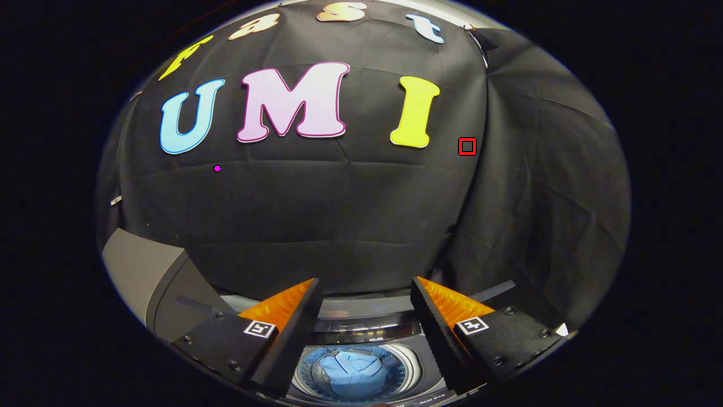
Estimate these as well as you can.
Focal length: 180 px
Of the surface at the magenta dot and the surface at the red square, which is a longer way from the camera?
surface at the red square
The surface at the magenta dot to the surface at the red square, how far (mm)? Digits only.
1007
